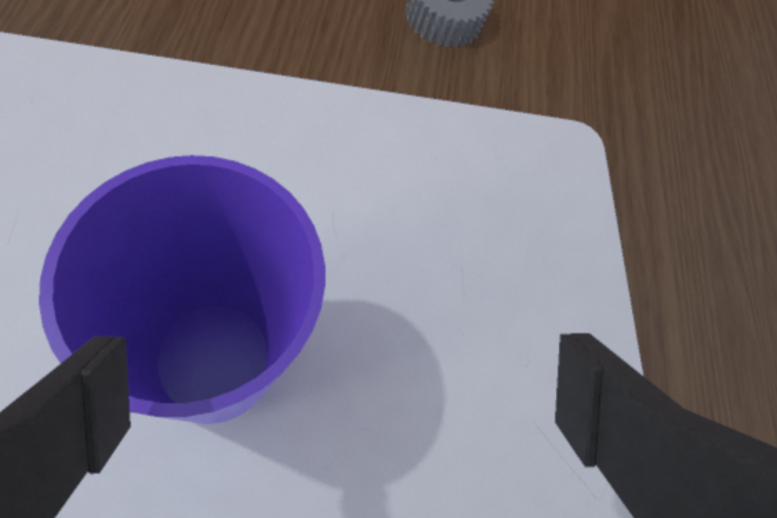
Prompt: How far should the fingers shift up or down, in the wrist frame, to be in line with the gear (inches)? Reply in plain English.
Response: The vertical component of the gear's offset from the gripper axis, in the wrist image, is 4.1 inches up.

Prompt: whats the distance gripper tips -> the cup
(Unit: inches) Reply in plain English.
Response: Measured from the fingertips, the cup is 4.6 inches away.

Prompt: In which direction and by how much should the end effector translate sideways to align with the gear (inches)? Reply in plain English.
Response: Laterally, the gear lies away from the gripper tips by 2.2 inches to the right.

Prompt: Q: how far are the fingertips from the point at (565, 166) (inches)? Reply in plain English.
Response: The separation between the fingertips and the point at (565, 166) measures 8.9 inches.

